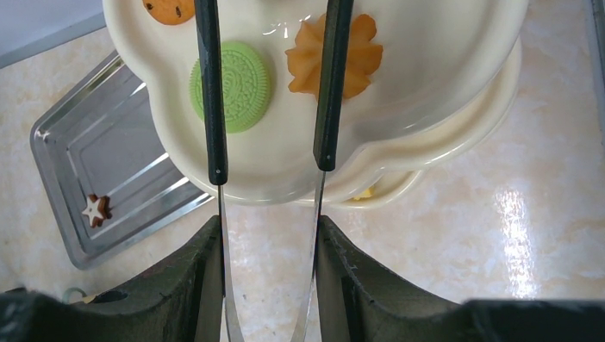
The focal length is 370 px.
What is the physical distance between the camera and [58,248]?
586 mm

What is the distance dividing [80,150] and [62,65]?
0.473ft

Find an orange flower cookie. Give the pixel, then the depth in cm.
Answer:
(362, 59), 15.9 cm

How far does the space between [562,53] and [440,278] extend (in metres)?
0.235

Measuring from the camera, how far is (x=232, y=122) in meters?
0.183

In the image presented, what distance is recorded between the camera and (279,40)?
0.174m

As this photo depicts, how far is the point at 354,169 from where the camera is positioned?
0.273 metres

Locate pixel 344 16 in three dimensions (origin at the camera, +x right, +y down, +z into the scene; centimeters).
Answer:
(1.2, -4.5, 11.0)

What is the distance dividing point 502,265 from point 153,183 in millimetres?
430

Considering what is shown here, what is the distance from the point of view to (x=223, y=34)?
18.2 cm

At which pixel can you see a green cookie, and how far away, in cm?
(242, 86), 17.9 cm

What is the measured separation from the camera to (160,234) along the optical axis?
508 millimetres

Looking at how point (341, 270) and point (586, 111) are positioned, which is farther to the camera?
point (586, 111)

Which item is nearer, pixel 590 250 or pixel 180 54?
pixel 180 54

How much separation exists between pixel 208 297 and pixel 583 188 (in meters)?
0.361

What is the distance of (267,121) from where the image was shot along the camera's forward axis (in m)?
0.180

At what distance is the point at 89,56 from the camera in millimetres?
552

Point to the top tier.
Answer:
[434,32]

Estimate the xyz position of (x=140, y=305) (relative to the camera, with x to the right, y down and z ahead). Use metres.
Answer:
(-0.028, 0.024, 0.063)
